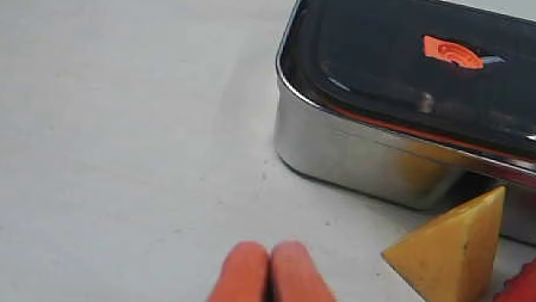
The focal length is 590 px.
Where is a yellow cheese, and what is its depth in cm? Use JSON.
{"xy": [445, 259], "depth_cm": 29.3}
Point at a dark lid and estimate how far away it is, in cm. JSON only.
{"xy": [504, 86], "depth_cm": 32.5}
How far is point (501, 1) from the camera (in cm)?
61.4
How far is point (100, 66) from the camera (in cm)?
39.9
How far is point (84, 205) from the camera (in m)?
0.31
